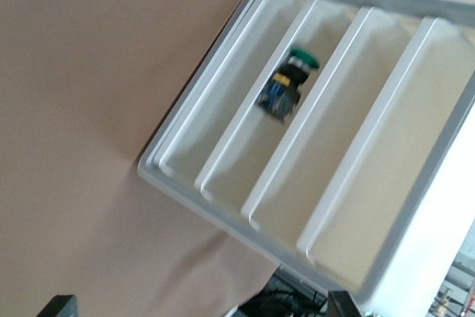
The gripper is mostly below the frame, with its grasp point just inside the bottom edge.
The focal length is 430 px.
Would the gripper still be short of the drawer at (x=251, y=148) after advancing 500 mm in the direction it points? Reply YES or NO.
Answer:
NO
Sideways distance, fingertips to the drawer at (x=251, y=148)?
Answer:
31 mm right
